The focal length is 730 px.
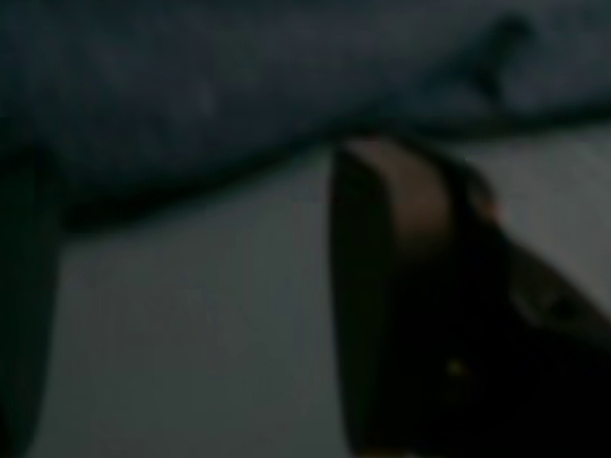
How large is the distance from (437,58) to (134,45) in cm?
11.7

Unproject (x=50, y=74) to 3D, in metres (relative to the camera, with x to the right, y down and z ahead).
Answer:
(-0.084, -0.050, 0.235)

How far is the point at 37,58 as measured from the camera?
23.5 cm

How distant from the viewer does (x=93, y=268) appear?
223 mm

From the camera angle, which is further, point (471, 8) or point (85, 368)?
point (471, 8)

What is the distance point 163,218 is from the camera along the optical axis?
236mm

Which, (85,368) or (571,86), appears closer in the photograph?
(85,368)

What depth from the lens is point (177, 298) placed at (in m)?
0.230

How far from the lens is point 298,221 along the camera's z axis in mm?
253

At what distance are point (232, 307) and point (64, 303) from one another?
0.054m

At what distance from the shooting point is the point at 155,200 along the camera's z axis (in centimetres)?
23.7

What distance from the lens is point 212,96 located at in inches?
9.99

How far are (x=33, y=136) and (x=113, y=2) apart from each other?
5.8cm

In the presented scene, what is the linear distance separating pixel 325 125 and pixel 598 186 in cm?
11.5

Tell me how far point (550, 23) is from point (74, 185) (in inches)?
8.18

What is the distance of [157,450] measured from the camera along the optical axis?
0.214 m

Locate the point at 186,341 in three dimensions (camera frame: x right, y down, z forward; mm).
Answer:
(-38, 36, 227)

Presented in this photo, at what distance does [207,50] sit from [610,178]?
0.168 meters

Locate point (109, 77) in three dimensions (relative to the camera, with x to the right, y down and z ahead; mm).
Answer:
(-66, -51, 242)

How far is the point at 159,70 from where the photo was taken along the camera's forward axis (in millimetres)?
249
